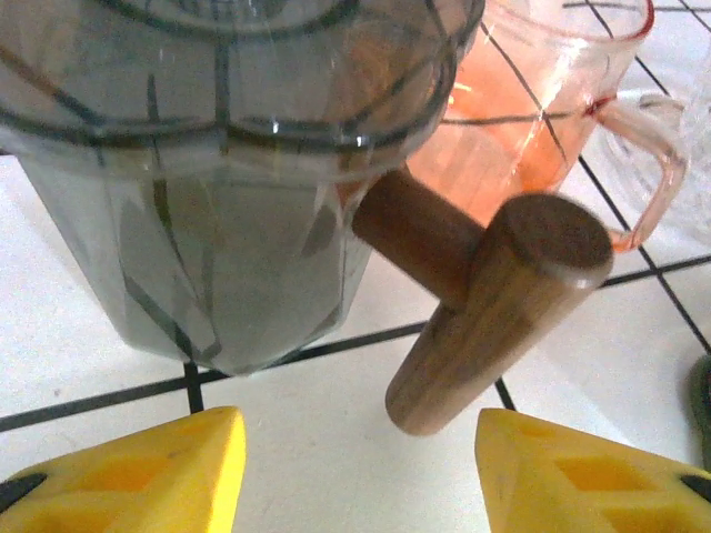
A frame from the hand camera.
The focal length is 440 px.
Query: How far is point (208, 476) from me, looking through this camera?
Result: 0.08 meters.
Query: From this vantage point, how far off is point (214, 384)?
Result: 0.14 meters.
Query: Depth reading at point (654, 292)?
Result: 0.19 meters.
